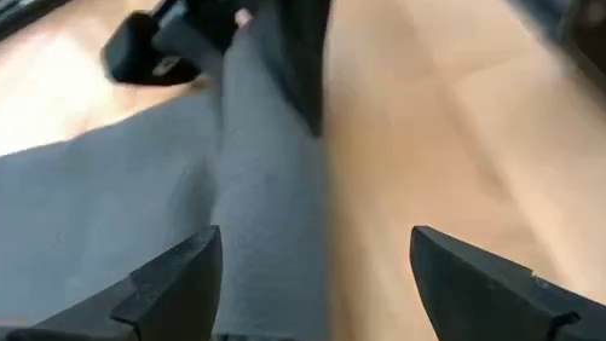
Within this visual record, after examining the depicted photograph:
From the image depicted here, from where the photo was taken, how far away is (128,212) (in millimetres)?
223

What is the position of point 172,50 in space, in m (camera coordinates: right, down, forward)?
(-0.077, -0.070, 0.227)

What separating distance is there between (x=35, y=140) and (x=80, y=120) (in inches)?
2.01

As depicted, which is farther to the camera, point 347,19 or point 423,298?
point 347,19

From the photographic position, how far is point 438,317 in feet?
0.301

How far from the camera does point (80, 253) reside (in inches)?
8.67

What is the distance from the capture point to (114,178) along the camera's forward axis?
247 mm

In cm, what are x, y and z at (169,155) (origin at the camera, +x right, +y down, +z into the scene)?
(-8.2, -0.9, 23.8)

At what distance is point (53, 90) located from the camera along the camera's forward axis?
37.2cm

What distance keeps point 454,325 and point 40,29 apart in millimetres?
602

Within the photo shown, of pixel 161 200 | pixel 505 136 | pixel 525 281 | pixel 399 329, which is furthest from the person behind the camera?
pixel 161 200

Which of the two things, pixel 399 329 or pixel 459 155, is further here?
pixel 459 155

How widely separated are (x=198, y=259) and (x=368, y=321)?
0.274 ft

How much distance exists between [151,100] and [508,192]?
9.44 inches

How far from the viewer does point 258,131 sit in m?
0.163

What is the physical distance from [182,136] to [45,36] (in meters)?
0.366

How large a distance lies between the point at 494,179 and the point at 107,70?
223 millimetres

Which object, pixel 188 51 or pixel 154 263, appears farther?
pixel 188 51

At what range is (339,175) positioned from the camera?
0.607ft

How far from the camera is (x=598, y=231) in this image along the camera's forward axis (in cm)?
13.3

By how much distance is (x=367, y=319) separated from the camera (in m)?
0.142

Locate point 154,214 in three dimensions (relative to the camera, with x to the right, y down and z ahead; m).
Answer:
(-0.083, 0.025, 0.214)

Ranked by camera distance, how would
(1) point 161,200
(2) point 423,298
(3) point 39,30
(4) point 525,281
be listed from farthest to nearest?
(3) point 39,30
(1) point 161,200
(2) point 423,298
(4) point 525,281
